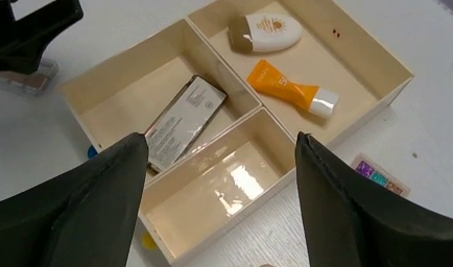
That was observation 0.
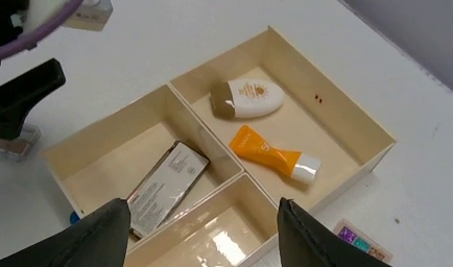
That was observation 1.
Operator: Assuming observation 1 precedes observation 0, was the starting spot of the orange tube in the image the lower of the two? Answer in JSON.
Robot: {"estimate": "yes"}
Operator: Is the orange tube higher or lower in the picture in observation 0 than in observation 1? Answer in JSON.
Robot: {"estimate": "higher"}
